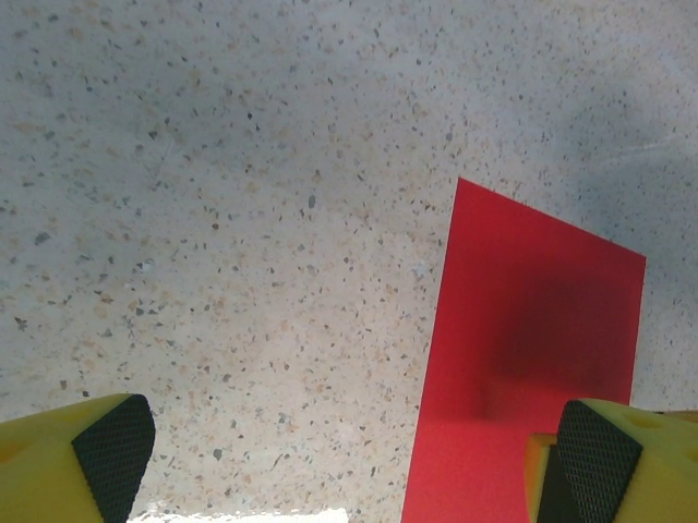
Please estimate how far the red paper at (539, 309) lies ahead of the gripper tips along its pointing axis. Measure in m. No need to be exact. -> The red paper at (539, 309): 0.14 meters.
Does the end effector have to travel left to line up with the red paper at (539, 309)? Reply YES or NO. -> NO.
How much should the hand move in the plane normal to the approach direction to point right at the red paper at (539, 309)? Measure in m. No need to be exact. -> It's 0.11 meters right and 0.07 meters down.
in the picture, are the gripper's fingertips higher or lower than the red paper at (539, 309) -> The gripper's fingertips are lower in the picture.
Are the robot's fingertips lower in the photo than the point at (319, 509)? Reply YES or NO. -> NO.
